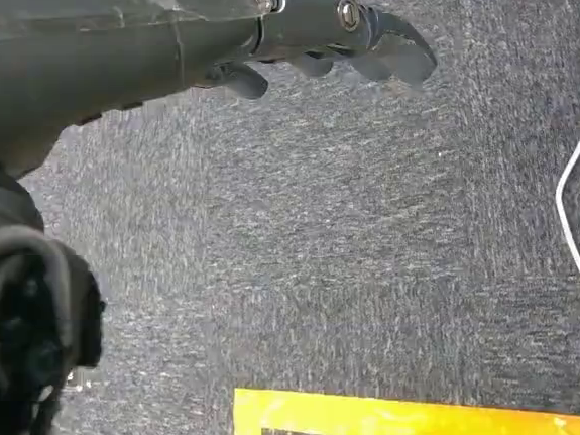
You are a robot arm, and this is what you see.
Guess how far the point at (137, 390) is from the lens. 99.7 cm
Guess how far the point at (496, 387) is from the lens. 56.1 cm
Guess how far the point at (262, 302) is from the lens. 82.6 cm
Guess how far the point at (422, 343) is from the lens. 63.4 cm
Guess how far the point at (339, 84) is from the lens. 81.0 cm
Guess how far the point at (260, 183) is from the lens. 87.7 cm
